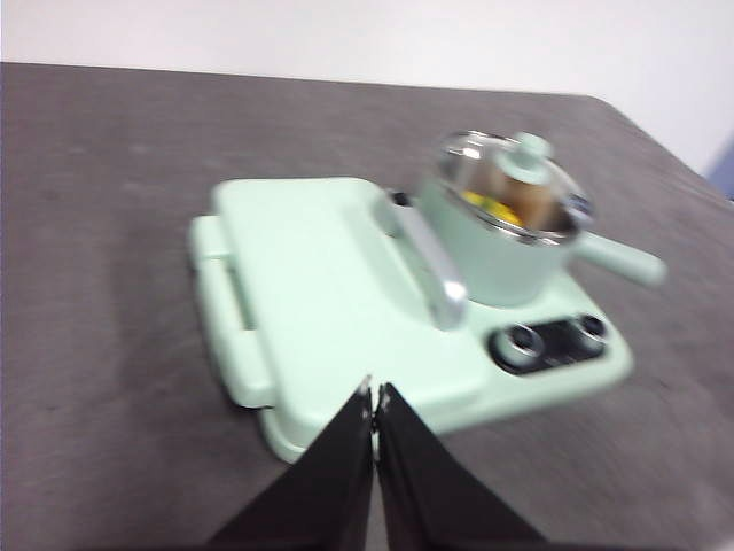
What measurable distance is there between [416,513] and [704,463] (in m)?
0.54

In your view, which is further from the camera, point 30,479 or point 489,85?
point 489,85

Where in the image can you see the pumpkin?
(491, 207)

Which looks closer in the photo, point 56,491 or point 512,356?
point 56,491

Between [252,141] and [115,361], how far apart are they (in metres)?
0.36

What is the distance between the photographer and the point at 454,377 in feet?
1.23

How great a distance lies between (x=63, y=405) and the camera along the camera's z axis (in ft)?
1.24

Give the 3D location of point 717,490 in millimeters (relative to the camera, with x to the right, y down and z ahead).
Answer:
(312, 196, 475)

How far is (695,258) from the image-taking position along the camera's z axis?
754mm

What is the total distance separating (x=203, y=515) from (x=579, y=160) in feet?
2.59

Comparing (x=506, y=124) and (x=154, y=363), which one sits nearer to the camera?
(x=154, y=363)

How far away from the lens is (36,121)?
0.59 meters

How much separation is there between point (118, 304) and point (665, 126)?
1351 millimetres

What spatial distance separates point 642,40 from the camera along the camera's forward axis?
1076 millimetres

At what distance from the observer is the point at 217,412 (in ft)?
1.33

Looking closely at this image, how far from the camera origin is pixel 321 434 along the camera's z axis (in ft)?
0.32

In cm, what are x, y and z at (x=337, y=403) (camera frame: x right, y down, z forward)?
(-2.4, 8.2, 33.7)

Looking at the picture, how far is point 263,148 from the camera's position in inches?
26.35
